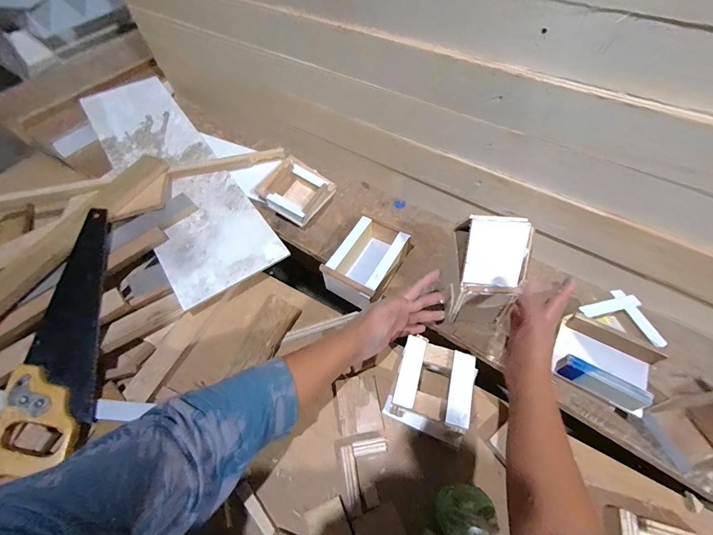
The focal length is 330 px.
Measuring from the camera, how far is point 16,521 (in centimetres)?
19.9

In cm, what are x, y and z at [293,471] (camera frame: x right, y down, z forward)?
(-8.4, 27.2, 44.3)

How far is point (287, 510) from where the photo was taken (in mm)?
416

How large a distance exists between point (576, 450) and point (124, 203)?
0.82 metres

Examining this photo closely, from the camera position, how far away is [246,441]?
1.165 ft

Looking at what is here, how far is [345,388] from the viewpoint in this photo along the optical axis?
19.09 inches

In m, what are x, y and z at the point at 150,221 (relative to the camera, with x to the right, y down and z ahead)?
(-0.381, -0.084, 0.616)

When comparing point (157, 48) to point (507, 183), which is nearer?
point (507, 183)

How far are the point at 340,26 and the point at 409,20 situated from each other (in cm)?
12.0

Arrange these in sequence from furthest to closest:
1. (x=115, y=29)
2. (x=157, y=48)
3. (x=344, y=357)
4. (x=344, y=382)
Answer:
(x=115, y=29), (x=157, y=48), (x=344, y=382), (x=344, y=357)

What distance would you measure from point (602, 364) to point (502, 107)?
365mm

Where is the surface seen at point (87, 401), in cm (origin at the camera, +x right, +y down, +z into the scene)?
(-37.5, 18.7, 46.4)

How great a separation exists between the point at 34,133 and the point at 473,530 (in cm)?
125.6

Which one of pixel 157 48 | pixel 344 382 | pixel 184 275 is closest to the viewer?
pixel 344 382

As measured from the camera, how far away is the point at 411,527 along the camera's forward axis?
1.293 feet

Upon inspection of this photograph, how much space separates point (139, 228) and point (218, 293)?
0.21 meters

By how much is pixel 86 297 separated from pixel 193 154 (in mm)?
363

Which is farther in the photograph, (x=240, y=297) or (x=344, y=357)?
(x=240, y=297)

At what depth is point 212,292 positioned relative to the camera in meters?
0.55

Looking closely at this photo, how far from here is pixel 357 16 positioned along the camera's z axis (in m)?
0.47

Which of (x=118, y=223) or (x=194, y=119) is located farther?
(x=194, y=119)

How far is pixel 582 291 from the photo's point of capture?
1.881ft

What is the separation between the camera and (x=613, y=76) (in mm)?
370
